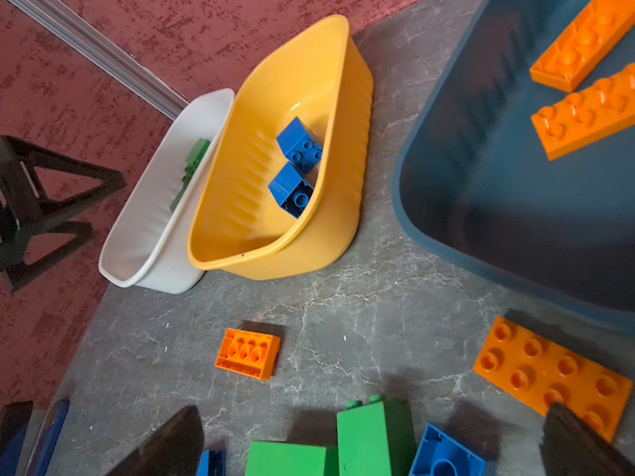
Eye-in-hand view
Operator: If the picture were mirrored horizontally, on which side of the small orange brick at pixel <247, 353> would the green brick at pixel <376, 448> show up, right or left?
Robot: left
Operator: From the camera's view, to catch the green brick at pixel <376, 448> before it topples sideways into the small orange brick at pixel <247, 353>, put the support on its right or left side?
Robot: left
Operator: If an ultrasonic sensor beside the lens pinged both, which echo would return first: the small orange brick at pixel <247, 353> or the green brick at pixel <376, 448>?
Robot: the green brick
Operator: Where should a robot be, right or left of the orange plate at pixel <542, 367>, to push it away from the side edge of the picture it's nearest?
Robot: right
